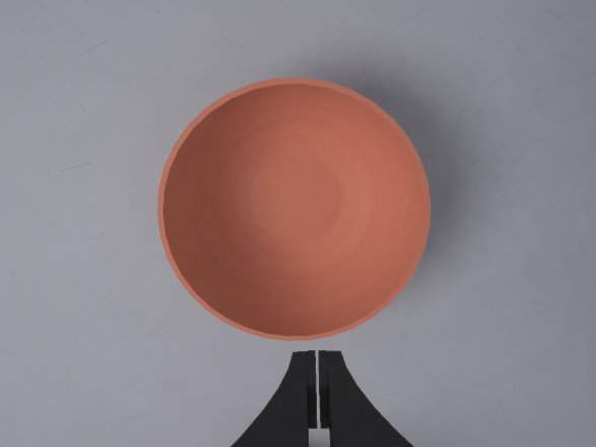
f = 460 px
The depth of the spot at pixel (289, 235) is 29.4 centimeters.
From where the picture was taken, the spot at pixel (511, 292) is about 30.8 centimeters away.
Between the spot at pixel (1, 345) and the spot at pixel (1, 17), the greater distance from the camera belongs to the spot at pixel (1, 345).
